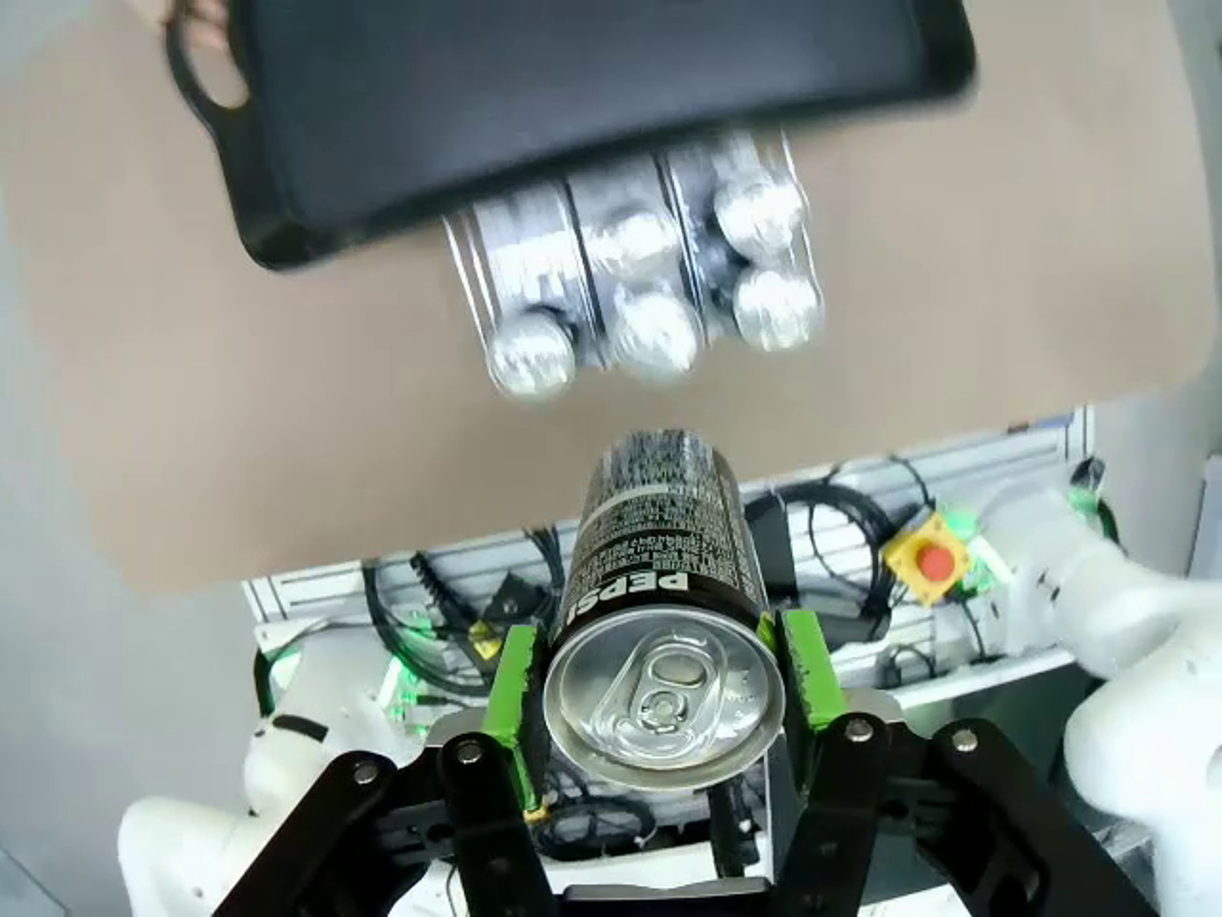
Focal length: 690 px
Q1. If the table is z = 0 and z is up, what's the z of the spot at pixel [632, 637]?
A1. 0.411 metres

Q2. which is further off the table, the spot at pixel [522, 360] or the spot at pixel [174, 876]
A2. the spot at pixel [174, 876]

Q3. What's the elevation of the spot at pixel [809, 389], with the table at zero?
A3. 0.000 metres

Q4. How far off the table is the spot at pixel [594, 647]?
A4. 0.412 metres

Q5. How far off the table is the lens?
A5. 0.527 metres

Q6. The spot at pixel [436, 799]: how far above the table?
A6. 0.452 metres

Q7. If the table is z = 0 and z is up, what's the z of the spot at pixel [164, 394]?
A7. 0.000 metres

